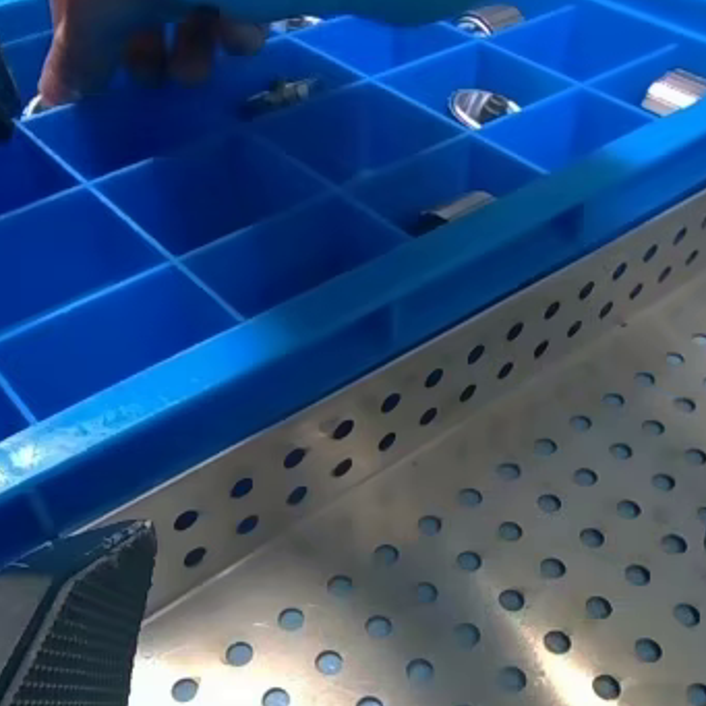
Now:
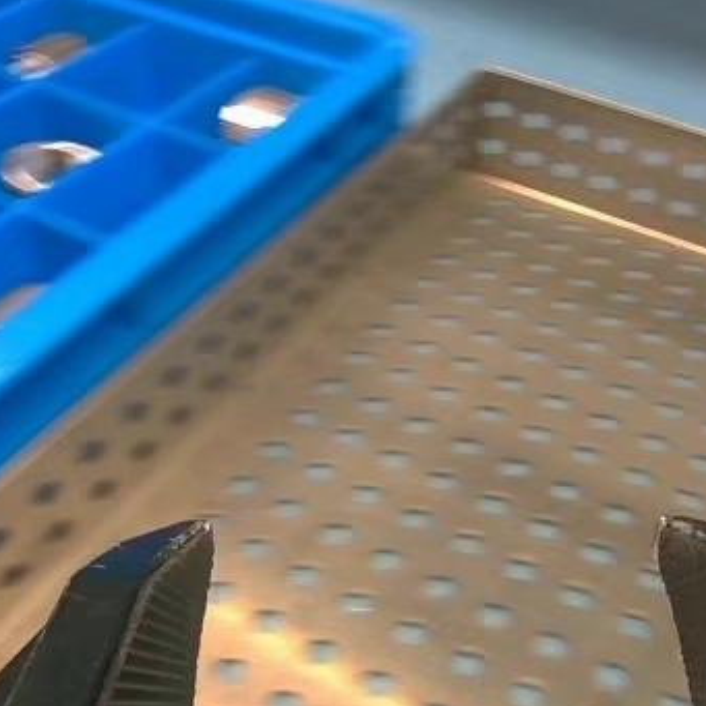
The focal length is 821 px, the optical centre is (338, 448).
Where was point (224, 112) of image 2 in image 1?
[651, 87]
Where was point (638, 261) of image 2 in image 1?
out of view
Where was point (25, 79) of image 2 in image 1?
[473, 38]
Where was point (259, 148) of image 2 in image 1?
[685, 117]
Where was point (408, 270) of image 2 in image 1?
out of view
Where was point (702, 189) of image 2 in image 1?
out of view
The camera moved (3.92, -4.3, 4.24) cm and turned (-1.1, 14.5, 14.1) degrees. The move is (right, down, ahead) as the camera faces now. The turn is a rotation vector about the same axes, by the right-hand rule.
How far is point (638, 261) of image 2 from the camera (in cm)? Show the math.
In image 1: out of view, so can't triangulate
Estimated depth ~ 29.5 cm
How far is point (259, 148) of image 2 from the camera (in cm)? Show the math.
In image 1: (685, 117)
Lens distortion: small
Without the rotation = (685, 117) rotated by (1.1, -14.5, -14.1) degrees = (377, 72)
Parallax in x = 377 - 259 = 118 px
Pixels from centre = 377 - 338 = 39 px
Depth = (focal length * move right - pixels from centre * move ahead) / parallax = (821 * 3.92 - 39 * 4.24) / 118 = (3218.32 - 165.36) / 118 = 3052.96 / 118 = 25.9 cm
